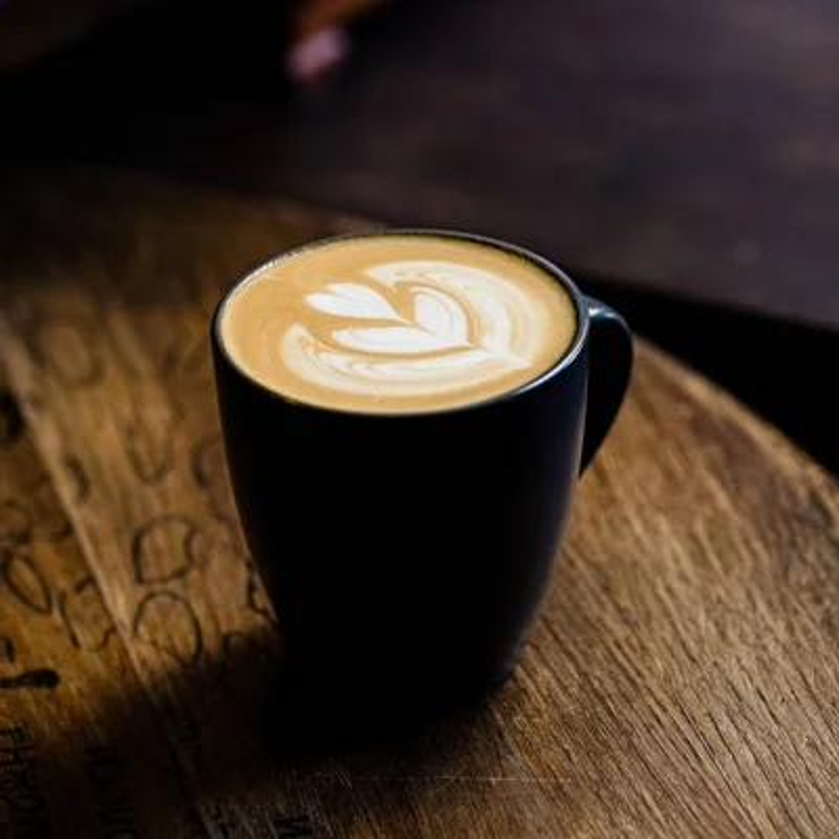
The real-world distance between the black coffee mug at (420, 512) and the mug handle at (605, 374) is approximately 7.1 cm.
In reality, the black coffee mug at (420, 512) is 9.9 cm wide.
